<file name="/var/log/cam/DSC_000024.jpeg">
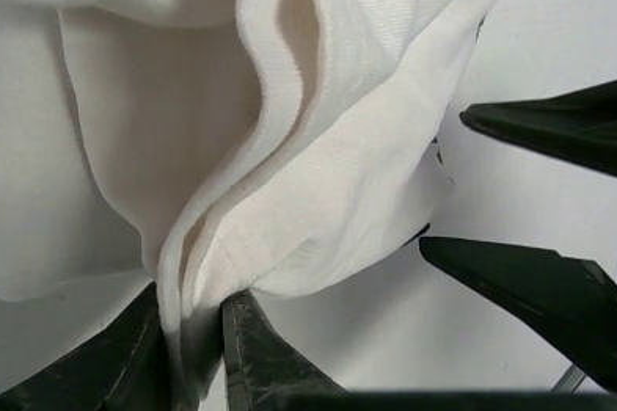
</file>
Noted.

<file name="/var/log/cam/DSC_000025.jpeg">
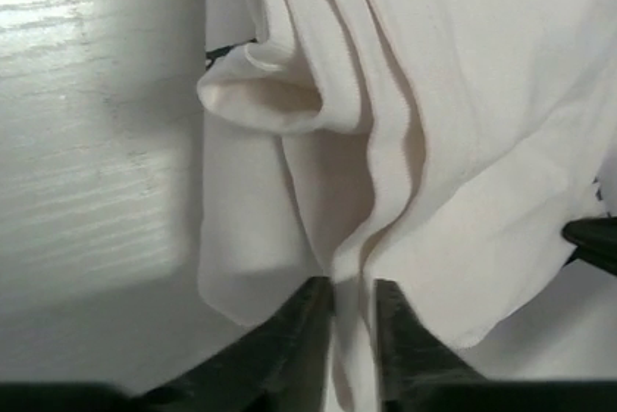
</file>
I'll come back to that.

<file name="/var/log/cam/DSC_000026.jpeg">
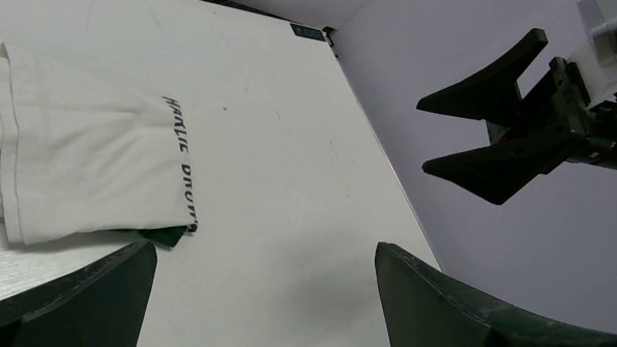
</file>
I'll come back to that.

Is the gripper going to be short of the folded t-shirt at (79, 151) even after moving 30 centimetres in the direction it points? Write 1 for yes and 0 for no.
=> 0
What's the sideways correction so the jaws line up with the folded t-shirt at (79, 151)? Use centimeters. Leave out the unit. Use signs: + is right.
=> -19.7
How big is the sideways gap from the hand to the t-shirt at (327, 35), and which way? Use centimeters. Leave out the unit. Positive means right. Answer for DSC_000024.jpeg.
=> 2.6
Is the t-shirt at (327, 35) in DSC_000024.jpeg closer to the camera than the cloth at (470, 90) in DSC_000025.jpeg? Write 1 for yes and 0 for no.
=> 1
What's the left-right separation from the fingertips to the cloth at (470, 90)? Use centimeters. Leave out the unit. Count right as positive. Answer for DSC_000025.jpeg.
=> 3.0
